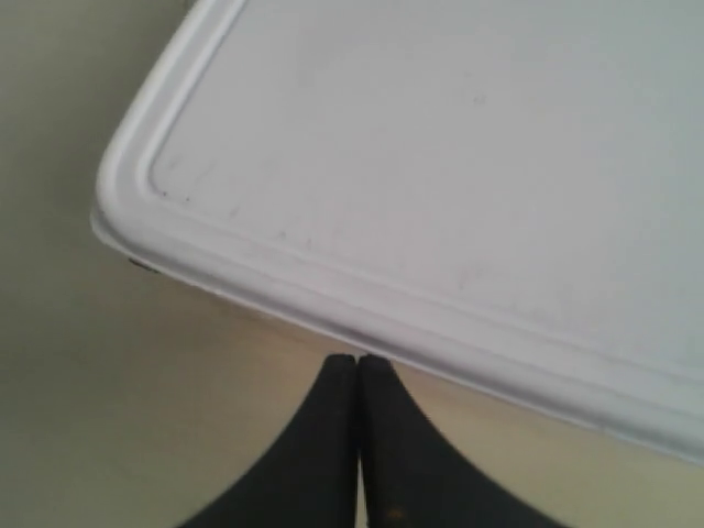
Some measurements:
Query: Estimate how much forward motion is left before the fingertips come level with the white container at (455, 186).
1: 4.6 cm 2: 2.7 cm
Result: 2
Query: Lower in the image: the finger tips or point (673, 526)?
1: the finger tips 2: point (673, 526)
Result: 2
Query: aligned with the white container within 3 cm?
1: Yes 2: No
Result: 2
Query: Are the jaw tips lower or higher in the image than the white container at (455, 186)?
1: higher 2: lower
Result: 2
